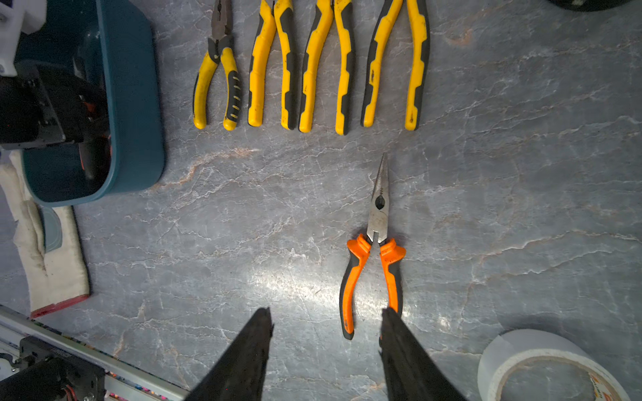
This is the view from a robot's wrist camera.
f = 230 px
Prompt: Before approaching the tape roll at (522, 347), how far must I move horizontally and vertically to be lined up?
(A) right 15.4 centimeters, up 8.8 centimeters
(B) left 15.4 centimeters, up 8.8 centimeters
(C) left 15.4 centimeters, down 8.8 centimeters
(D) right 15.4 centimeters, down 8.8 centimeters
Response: D

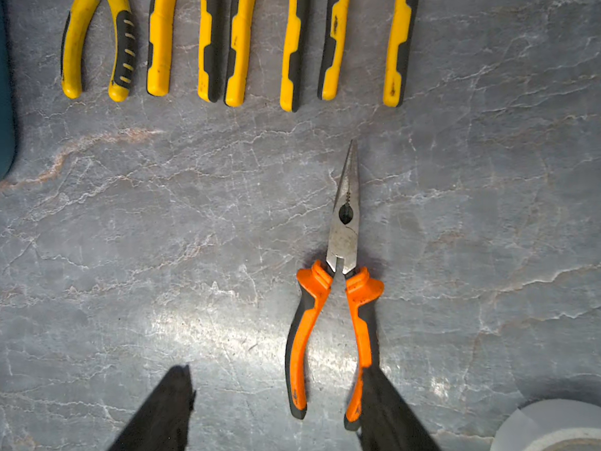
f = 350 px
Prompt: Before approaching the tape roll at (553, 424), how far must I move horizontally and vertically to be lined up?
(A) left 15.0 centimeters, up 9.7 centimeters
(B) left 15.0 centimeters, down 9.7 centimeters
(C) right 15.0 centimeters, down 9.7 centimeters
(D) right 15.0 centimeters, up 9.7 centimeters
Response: C

